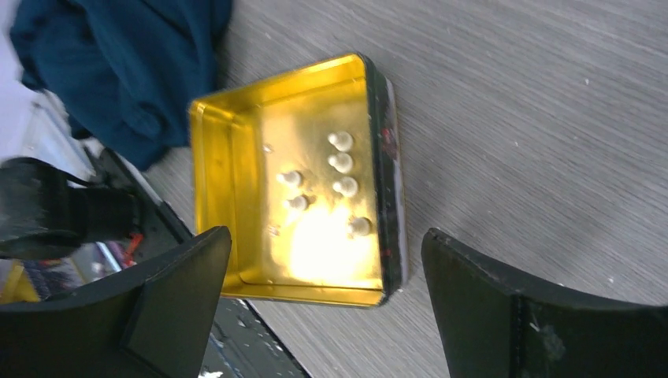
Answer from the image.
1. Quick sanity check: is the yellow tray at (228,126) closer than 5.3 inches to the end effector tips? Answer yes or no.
No.
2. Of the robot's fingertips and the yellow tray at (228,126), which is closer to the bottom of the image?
The robot's fingertips.
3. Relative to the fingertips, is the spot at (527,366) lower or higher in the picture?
Lower.
